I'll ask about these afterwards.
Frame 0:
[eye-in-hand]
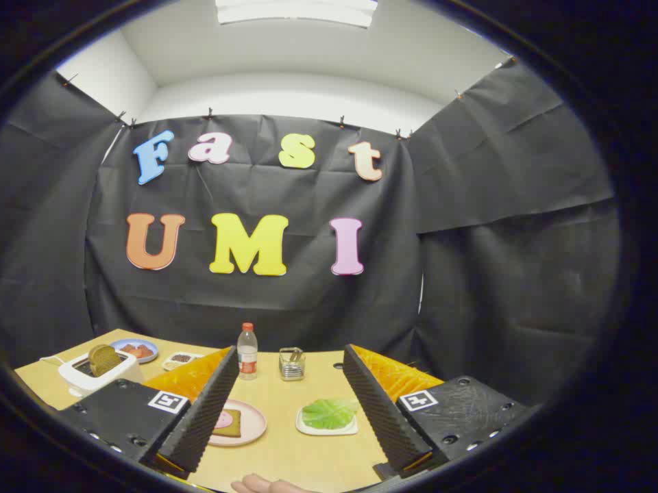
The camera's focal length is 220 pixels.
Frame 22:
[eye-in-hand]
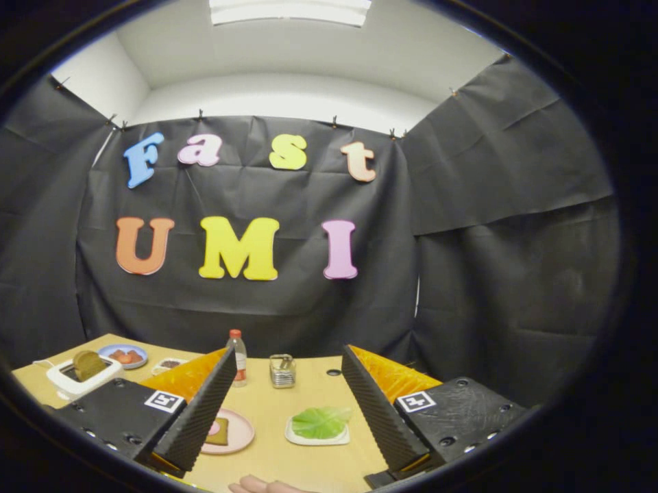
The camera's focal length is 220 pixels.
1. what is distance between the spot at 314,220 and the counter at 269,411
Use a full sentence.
In the real scene, the spot at 314,220 and the counter at 269,411 are separated by 35.9 inches, point to point.
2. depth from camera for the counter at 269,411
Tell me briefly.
The counter at 269,411 is at a depth of 16.0 inches.
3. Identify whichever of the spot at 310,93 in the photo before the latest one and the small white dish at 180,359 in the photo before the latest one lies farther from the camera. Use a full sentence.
From the camera's viewpoint, the farther of the spot at 310,93 in the photo before the latest one and the small white dish at 180,359 in the photo before the latest one is the spot at 310,93 in the photo before the latest one.
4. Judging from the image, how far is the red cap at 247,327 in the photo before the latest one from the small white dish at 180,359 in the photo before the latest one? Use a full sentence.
The direct distance between the red cap at 247,327 in the photo before the latest one and the small white dish at 180,359 in the photo before the latest one works out to 13.3 inches.
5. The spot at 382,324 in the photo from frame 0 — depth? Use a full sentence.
The spot at 382,324 in the photo from frame 0 appears at a camera distance of 41.5 inches.
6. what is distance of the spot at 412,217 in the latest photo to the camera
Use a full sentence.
Looking through the camera, the spot at 412,217 in the latest photo is about 44.5 inches away.
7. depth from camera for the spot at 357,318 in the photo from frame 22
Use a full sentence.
The spot at 357,318 in the photo from frame 22 has a depth from the camera of 40.7 inches.
